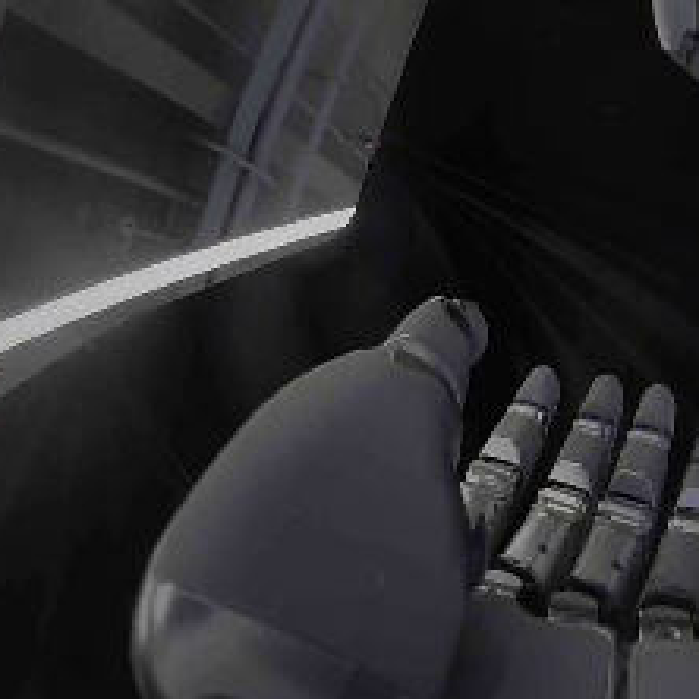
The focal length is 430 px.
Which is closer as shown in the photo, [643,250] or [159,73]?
[643,250]

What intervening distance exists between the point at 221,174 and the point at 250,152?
0.212 meters

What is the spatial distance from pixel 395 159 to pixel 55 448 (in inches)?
45.33

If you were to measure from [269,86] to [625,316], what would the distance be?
2.141m

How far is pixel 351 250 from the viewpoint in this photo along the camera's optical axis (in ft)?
4.308

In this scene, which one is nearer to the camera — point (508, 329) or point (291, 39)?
point (508, 329)

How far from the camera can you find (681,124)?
2.912 feet

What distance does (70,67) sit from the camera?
147.4cm

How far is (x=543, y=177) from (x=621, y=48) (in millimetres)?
408

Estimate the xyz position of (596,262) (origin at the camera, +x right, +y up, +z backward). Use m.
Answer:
(0.644, 0.180, -1.005)

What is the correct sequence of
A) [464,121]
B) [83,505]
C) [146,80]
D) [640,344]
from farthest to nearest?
[146,80]
[464,121]
[640,344]
[83,505]

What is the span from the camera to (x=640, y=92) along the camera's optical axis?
3.116 feet

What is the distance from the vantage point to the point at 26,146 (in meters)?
1.492

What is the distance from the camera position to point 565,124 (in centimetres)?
108.2

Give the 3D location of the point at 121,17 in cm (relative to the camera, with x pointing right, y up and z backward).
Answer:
(-102.7, 114.1, -153.9)

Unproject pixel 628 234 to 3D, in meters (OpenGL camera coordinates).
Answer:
(0.731, 0.242, -0.974)

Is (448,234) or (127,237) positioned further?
(127,237)

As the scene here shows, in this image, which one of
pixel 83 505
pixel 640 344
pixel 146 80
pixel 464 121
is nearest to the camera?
pixel 83 505

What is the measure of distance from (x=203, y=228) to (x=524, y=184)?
184.3 centimetres

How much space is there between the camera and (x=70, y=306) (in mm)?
1216

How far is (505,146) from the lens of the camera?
1.176 metres

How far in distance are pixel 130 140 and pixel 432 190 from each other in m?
1.496

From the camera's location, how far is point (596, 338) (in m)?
0.957
